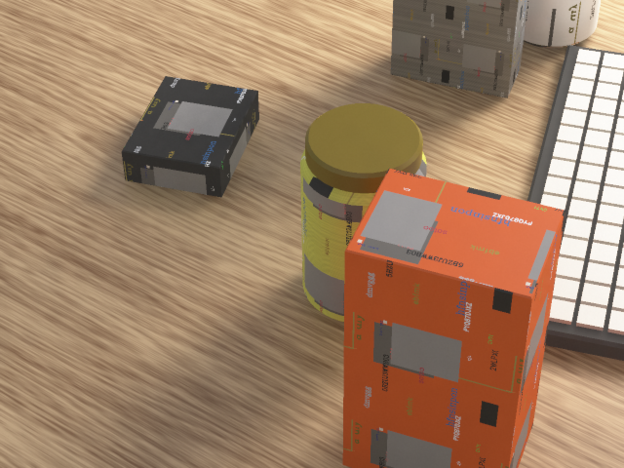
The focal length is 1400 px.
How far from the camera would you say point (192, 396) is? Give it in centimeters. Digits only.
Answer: 82.3
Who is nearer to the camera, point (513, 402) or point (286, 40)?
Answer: point (513, 402)
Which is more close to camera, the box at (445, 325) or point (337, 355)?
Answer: box at (445, 325)
